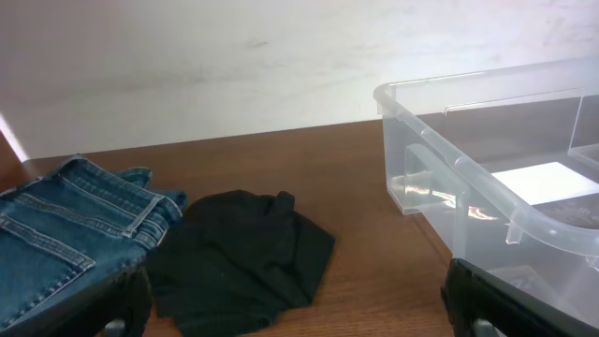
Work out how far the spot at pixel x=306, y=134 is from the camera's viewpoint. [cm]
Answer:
Around 59.9 cm.
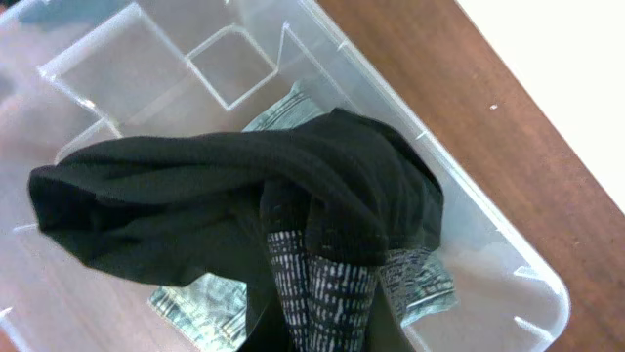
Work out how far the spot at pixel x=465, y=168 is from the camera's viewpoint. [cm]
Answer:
Around 35.8 cm.
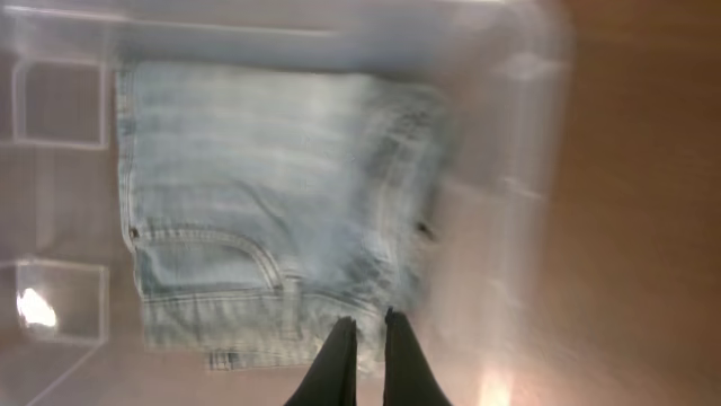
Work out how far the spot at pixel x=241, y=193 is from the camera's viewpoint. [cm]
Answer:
Around 26.3 cm.
